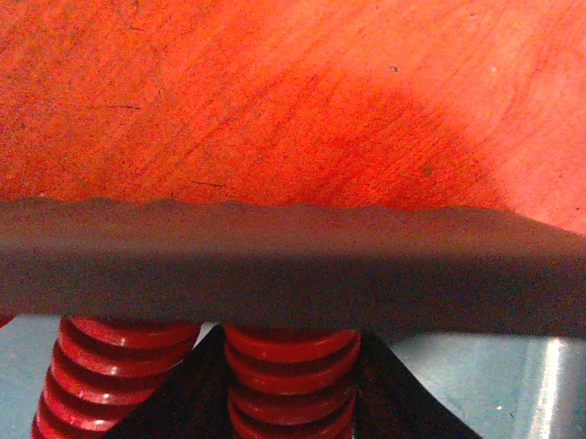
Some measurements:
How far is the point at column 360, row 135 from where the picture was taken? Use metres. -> 0.084
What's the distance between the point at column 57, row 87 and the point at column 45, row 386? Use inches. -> 2.7
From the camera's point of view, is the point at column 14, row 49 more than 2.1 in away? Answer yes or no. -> yes
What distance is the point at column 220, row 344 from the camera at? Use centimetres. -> 7.8
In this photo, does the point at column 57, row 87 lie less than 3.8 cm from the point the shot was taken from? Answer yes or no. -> no
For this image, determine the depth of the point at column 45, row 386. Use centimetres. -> 7.5
